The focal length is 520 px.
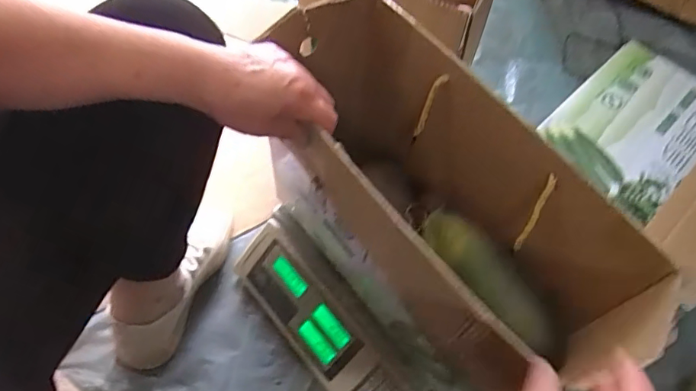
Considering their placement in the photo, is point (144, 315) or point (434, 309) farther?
point (144, 315)

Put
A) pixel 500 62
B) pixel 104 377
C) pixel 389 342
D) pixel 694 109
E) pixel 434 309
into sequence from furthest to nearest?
pixel 500 62 > pixel 694 109 > pixel 104 377 > pixel 389 342 > pixel 434 309

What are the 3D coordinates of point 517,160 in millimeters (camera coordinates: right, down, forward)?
(153, -32, 463)

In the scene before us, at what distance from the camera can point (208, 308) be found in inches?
28.12

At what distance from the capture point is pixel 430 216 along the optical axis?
0.560m

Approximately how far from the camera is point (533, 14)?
3.260 feet

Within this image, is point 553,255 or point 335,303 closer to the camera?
point 553,255

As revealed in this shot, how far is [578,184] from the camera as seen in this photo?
40.9 centimetres

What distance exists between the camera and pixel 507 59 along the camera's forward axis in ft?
3.245

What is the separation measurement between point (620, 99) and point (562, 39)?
30.0 centimetres

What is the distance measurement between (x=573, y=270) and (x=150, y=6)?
436mm

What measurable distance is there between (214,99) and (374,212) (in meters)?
0.147

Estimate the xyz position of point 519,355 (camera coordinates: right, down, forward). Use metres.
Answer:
(0.111, 0.103, 0.334)

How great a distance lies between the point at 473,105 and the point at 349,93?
16.4 centimetres

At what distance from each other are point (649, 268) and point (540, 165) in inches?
4.46

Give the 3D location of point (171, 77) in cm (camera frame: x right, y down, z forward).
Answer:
(-12.4, -8.3, 36.1)

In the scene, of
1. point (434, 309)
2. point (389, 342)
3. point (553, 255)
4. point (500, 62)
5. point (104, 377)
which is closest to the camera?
point (434, 309)

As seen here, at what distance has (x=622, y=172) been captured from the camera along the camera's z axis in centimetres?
66.7

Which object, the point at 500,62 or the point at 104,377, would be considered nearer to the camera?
the point at 104,377

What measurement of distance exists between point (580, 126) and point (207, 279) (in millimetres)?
564

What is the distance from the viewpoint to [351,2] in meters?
0.492

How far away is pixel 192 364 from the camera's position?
673mm

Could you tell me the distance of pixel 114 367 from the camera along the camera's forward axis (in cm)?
66.3
